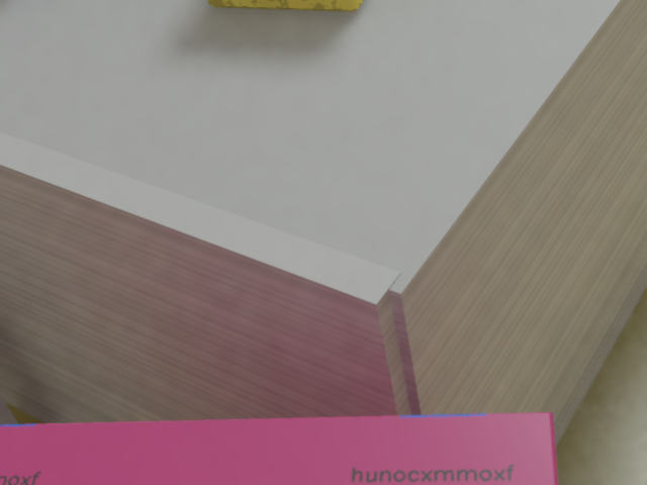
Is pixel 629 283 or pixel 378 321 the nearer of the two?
pixel 378 321

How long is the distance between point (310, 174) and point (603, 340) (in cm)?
20.0

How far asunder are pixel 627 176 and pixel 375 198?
155mm

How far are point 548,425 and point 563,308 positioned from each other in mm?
177

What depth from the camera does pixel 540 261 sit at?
1.147 feet

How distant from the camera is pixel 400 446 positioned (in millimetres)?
219

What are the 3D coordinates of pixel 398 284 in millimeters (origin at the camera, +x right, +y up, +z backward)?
(19, -11, -268)

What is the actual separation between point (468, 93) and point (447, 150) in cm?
2.6

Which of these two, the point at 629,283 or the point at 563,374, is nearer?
the point at 563,374

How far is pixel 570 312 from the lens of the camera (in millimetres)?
397

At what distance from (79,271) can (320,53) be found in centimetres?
10.8

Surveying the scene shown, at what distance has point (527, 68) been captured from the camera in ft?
1.059

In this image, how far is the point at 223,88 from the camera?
34.2 cm

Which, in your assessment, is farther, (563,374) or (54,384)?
(54,384)

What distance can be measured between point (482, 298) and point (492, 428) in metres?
0.100

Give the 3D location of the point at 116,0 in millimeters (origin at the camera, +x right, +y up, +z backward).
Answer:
(-77, 90, -393)

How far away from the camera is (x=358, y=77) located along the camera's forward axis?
33.4 centimetres

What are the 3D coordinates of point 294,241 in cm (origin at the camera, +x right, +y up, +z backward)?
(-0.8, 0.0, -28.4)

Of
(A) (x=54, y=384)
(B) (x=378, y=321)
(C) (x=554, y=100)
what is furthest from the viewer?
(A) (x=54, y=384)

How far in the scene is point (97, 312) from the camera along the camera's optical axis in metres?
0.367

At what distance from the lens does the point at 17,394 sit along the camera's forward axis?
19.09 inches

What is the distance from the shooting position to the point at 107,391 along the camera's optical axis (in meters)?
0.415

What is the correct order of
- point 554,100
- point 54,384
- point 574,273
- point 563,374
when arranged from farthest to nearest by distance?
point 54,384
point 563,374
point 574,273
point 554,100
